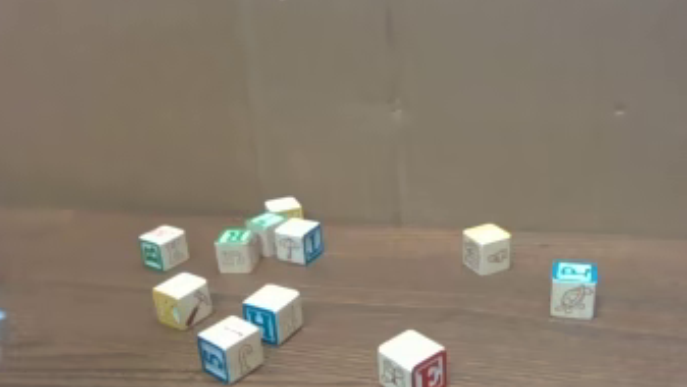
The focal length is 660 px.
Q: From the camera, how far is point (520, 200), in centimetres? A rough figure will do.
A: Estimated at 61cm.
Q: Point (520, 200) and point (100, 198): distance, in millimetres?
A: 484mm or so.
